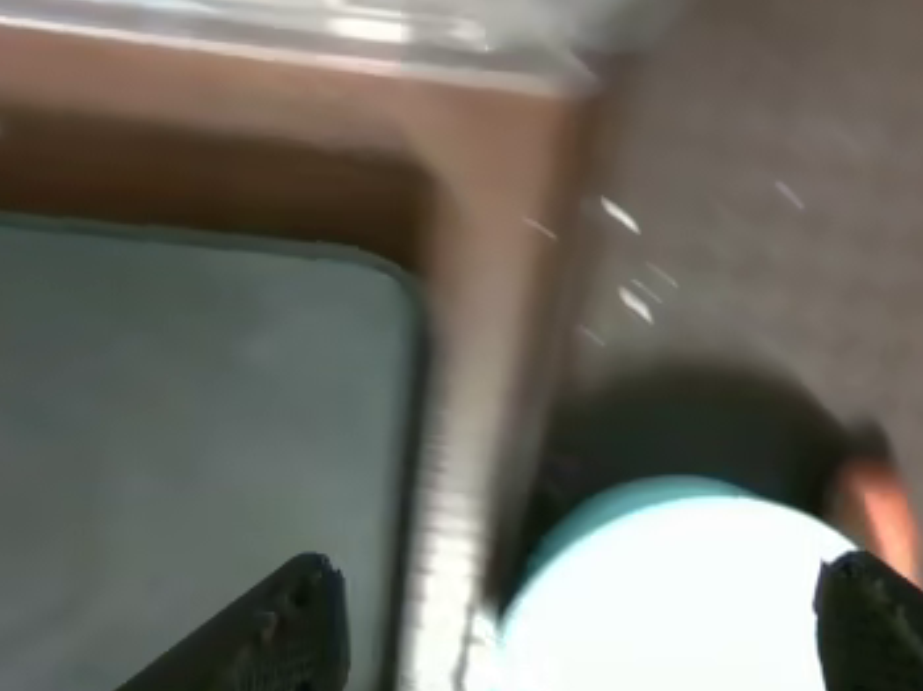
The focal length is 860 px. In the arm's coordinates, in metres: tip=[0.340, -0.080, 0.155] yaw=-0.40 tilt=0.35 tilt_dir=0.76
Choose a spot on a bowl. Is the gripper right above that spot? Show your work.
Bowl: pixel (679, 626)
Where the gripper would land: (493, 330)
Error right in the picture ≈ 0.058 m
Error up in the picture ≈ -0.093 m
Picture right, in the arm's axes = (cos(yaw), sin(yaw)) = (cos(-0.40), sin(-0.40)) = (0.921, -0.389)
Picture up, in the arm's axes = (-sin(yaw), cos(yaw)) = (0.389, 0.921)
Move = error right · picture right + error up · picture up = 0.058 · (0.921, -0.389) + (-0.093) · (0.389, 0.921) = (0.017, -0.108) m
Goal = tip + move = (0.340, -0.080) + (0.017, -0.108) = (0.357, -0.188) m
Length of the move = √(0.017² + (-0.108)²) = 0.109 m
Lined up (within 0.02 m)? 0.109 ≥ 0.02, so no
